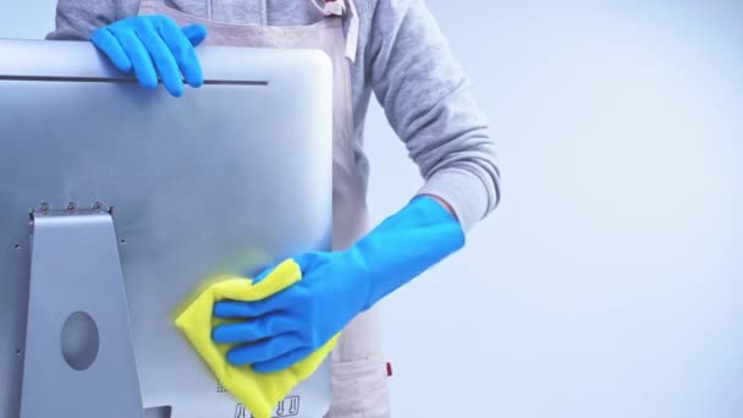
Operator: camera to the blue rubber glove at (337, 287) distance pls
[metres] Number only.
Robot: 1.54
Operator: Tell me how far into the scene the surface at (17, 176) sits, measured from the camera. [metres] Number only.
Robot: 1.37
Operator: Range to the surface at (291, 175), in metres? Number only.
Robot: 1.50
Operator: From where this photo was taken, how far away is the surface at (273, 307), in metres? Number only.
Robot: 1.49
Operator: Please determine how far apart the blue rubber glove at (337, 287) and the surface at (292, 225) are. [metres] Number only.
Robot: 0.09
